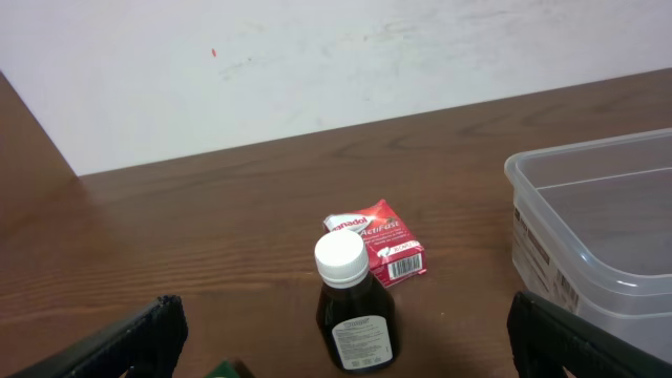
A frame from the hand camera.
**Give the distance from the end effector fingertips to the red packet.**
206 millimeters.

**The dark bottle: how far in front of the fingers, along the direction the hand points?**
83 millimeters or so.

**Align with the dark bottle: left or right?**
Right!

